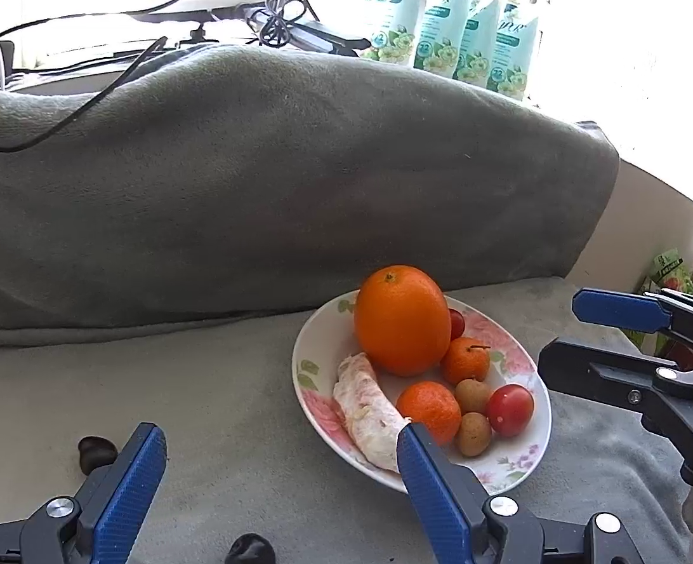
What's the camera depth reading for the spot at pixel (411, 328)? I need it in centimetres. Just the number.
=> 23.4
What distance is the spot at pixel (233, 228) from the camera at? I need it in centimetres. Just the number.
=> 23.5
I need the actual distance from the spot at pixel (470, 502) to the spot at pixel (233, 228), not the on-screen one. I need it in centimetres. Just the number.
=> 20.5
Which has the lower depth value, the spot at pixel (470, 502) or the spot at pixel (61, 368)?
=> spot at pixel (470, 502)
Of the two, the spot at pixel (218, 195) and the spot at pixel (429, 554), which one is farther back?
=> spot at pixel (218, 195)
